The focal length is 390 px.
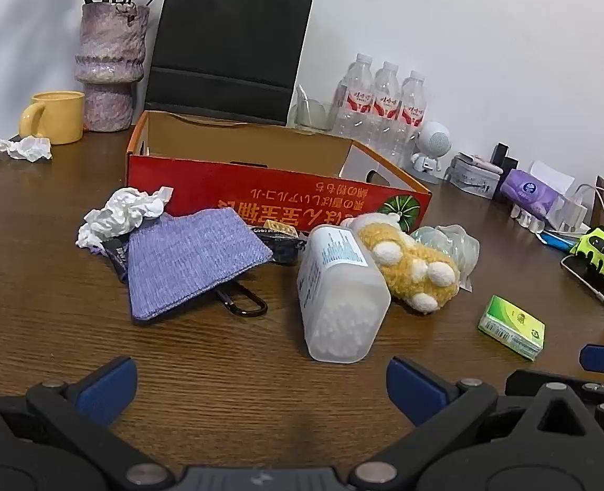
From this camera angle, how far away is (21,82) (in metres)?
0.618

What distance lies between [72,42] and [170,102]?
283mm

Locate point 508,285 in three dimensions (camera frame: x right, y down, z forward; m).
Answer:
(0.266, 0.048, 0.451)

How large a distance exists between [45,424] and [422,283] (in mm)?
301

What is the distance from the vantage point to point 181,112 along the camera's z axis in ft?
2.072

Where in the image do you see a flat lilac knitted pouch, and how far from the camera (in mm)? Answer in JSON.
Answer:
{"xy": [194, 261], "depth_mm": 256}

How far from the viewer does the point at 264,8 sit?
22.90 inches

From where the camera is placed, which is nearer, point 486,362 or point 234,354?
point 234,354

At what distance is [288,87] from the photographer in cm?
64.9

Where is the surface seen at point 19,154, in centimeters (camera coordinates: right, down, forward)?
(-38.7, -13.3, 43.0)

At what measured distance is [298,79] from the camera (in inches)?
29.87

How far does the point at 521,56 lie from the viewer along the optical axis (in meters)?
0.798

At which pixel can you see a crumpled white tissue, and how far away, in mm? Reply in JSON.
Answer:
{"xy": [123, 219], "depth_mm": 298}

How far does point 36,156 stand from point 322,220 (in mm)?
388

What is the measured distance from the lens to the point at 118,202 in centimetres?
29.5

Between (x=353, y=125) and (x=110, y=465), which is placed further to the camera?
(x=353, y=125)

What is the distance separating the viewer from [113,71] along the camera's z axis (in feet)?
1.850

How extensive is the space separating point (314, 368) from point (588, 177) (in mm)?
1252

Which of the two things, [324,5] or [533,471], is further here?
[324,5]
